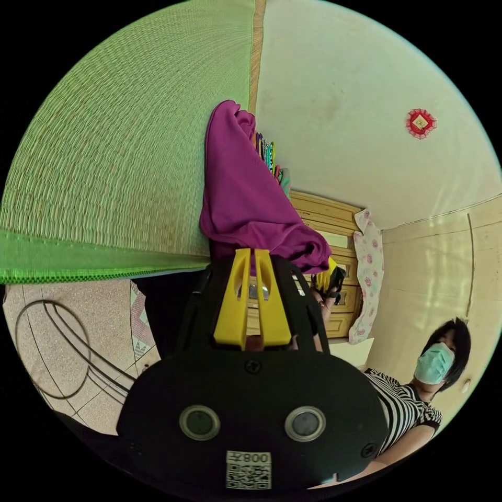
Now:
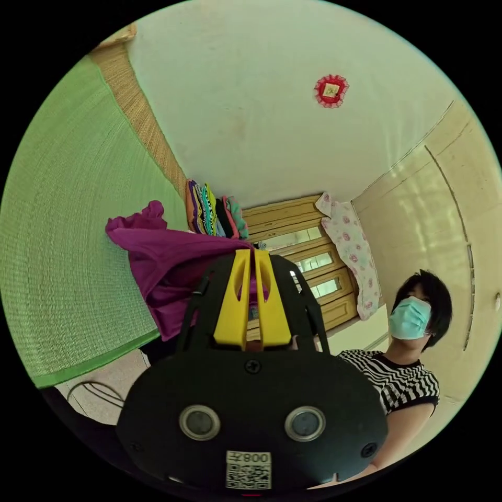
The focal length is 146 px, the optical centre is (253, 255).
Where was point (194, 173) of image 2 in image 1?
[264, 128]
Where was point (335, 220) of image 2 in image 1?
[366, 239]
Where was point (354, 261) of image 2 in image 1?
[367, 285]
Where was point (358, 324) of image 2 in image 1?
[344, 345]
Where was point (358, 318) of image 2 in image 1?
[347, 340]
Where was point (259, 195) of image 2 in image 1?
[309, 182]
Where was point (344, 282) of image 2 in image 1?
[349, 299]
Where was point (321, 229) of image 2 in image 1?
[350, 241]
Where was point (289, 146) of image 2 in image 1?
[363, 150]
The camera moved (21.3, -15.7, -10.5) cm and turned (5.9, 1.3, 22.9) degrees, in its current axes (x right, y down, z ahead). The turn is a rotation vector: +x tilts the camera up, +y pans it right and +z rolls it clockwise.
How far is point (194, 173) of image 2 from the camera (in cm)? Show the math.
Match in image 1: (264, 128)
Lens distortion: too large to triangulate
Depth by eye ≈ 117.1 cm
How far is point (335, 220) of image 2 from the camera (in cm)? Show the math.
Match in image 1: (366, 239)
Lens distortion: too large to triangulate
Depth by eye ≈ 209.1 cm
